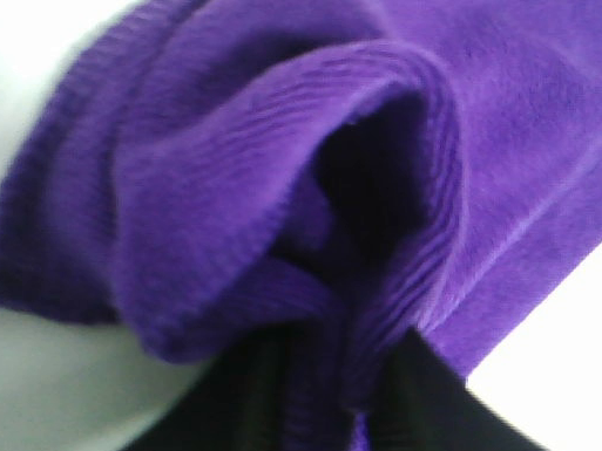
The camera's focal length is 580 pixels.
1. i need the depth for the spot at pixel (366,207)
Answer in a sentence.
The camera depth at the spot at pixel (366,207) is 11.7 cm.
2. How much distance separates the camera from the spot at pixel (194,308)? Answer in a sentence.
In camera coordinates, the spot at pixel (194,308) has a depth of 8.9 cm.
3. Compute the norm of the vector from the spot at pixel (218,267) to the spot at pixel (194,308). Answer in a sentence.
The straight-line distance between the spot at pixel (218,267) and the spot at pixel (194,308) is 0.7 cm.
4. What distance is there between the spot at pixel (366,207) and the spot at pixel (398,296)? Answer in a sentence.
Measured point to point, the spot at pixel (366,207) and the spot at pixel (398,296) are 2.1 cm apart.
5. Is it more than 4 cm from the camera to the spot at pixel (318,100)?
yes
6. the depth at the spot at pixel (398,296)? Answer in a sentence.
The image puts the spot at pixel (398,296) at a depth of 10.5 cm.
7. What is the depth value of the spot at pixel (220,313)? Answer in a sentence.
From where the picture was taken, the spot at pixel (220,313) is about 9.4 cm away.
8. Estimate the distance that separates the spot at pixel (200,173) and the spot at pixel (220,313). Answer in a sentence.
The spot at pixel (200,173) and the spot at pixel (220,313) are 2.2 cm apart.
